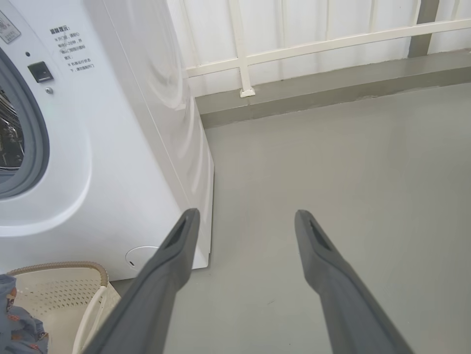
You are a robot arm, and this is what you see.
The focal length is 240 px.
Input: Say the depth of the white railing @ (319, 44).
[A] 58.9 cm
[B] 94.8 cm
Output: [B] 94.8 cm
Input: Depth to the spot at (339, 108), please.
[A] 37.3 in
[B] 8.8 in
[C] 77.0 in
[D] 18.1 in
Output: [A] 37.3 in
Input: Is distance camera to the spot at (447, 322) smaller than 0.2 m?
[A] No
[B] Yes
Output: [A] No
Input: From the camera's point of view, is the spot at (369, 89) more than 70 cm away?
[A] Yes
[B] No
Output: [A] Yes
